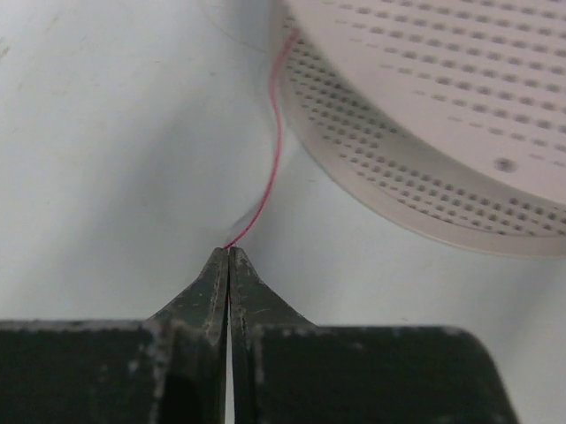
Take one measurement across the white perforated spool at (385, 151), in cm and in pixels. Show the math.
Real size ~ 12.2 cm
Endpoints: (282, 87), (552, 256)
Size in pixels = sqrt((552 - 282)**2 + (256 - 87)**2) = 319 px
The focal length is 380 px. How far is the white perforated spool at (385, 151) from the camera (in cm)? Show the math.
Distance = focal length * real size / size in pixels = 380 * 12.2 / 319 = 14.5 cm
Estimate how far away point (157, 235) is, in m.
0.16
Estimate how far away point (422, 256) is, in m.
0.14
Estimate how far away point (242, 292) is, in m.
0.10
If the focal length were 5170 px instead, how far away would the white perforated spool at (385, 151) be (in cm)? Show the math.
Distance = focal length * real size / size in pixels = 5170 * 12.2 / 319 = 197.7 cm
